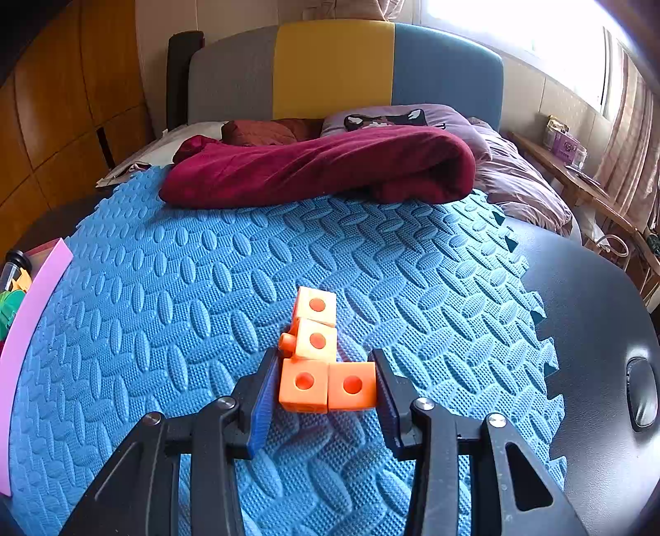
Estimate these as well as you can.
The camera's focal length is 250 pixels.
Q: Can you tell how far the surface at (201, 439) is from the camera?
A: Somewhere near 2.3 inches.
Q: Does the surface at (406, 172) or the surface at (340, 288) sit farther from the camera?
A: The surface at (406, 172).
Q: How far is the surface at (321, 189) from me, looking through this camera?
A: About 8.0 inches from the camera.
